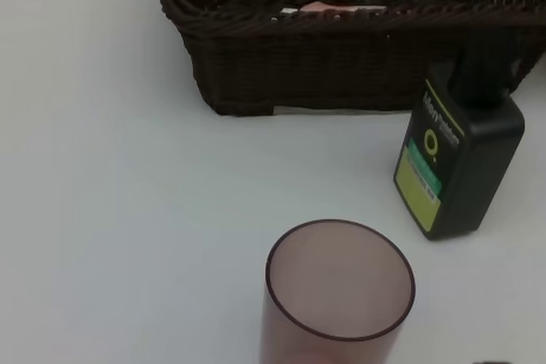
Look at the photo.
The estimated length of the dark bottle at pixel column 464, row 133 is 5 in.
